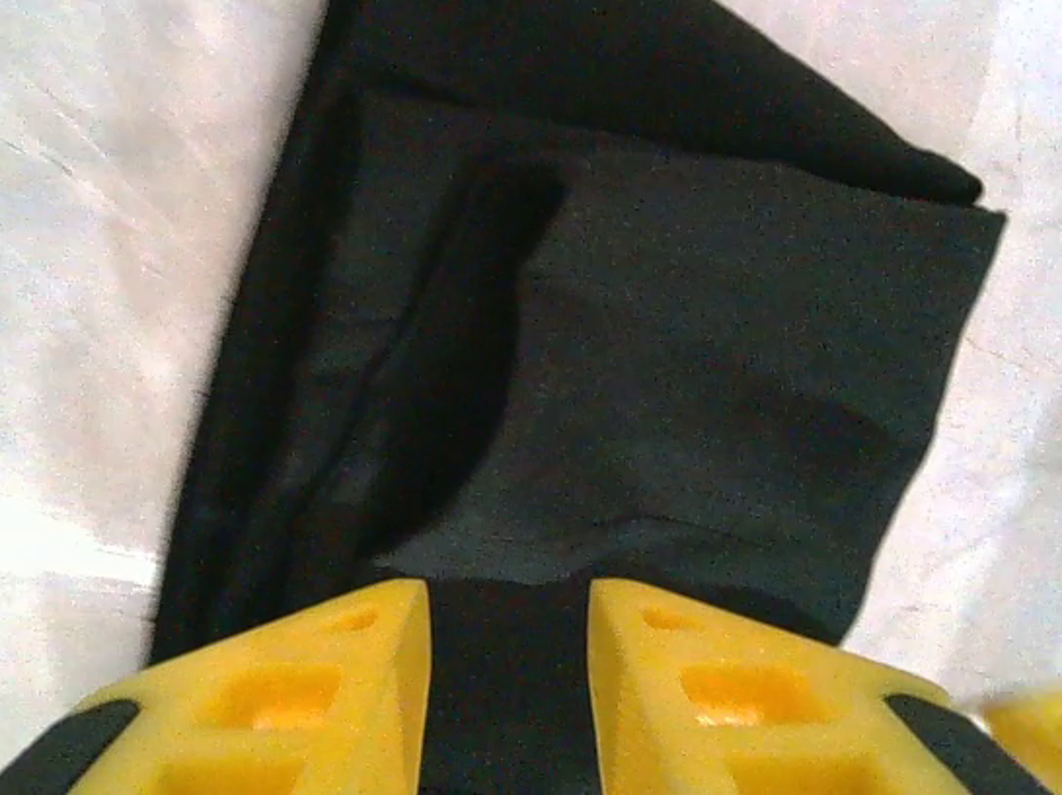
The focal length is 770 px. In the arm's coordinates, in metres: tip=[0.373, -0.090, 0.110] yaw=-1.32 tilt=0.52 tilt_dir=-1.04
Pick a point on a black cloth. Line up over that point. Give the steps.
Black cloth: at (603, 299)
Going straight down, the gripper lands at: (316, 387)
Offset right in the picture ~ 0.066 m
Offset up in the picture ~ 0.013 m
Picture right, in the arm's axes = (cos(yaw), sin(yaw)) = (cos(-1.32), sin(-1.32)) = (0.248, -0.969)
Picture up, in the arm's axes = (-sin(yaw), cos(yaw)) = (0.969, 0.248)
Move = offset right * picture right + offset up * picture up = 0.066 * (0.248, -0.969) + 0.013 * (0.969, 0.248) = (0.029, -0.061) m
New position = tip + move = (0.373, -0.090) + (0.029, -0.061) = (0.402, -0.151) m
Distance to move = sqrt(0.029**2 + (-0.061)**2) = 0.068 m
Lined up before moving (within 0.02 m)? 0.068 >= 0.02, so no
